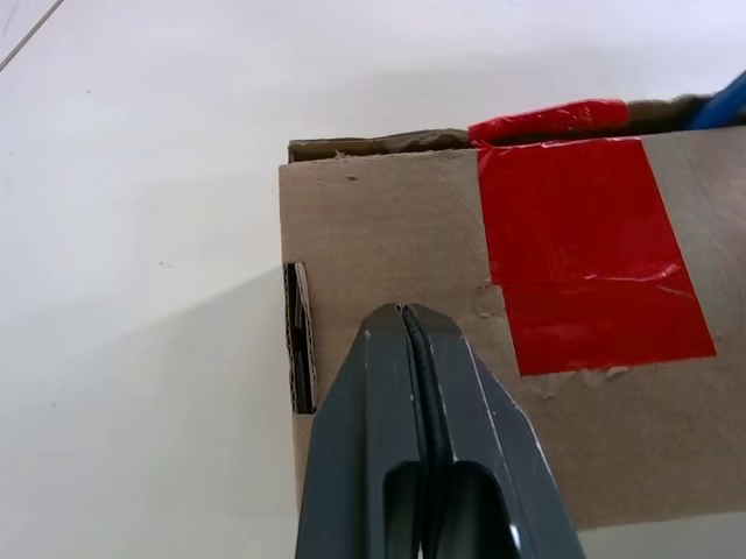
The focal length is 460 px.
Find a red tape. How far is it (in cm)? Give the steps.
Pixel: (586, 262)
Endpoints: (491, 264), (674, 240)
Span in pixels = √((674 − 491)² + (264 − 240)²) = 185 px
Real span ≈ 4.6 cm
Distance = focal length × real span / span in pixels = 460 × 4.6 / 185 = 11.4 cm
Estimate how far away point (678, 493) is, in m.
0.093
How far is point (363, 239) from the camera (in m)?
0.109
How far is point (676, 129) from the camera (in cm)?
12.5
